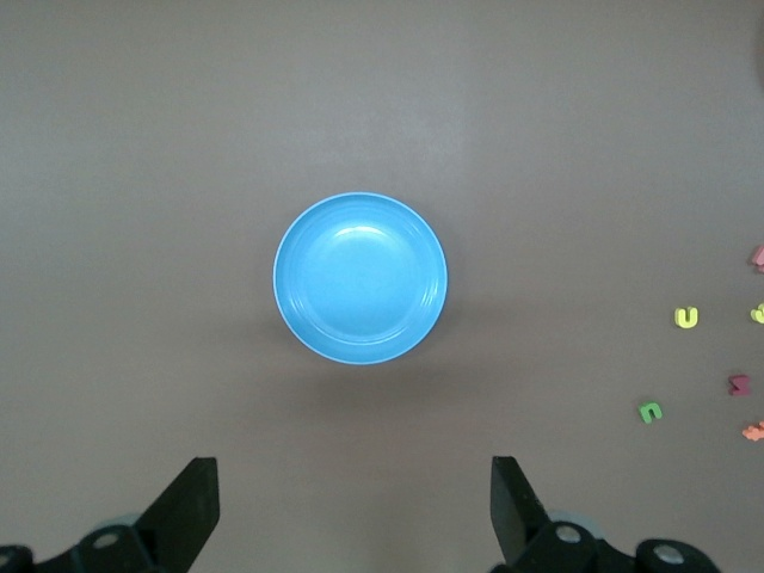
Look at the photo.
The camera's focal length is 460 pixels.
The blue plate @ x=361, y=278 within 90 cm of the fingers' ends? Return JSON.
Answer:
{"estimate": true}
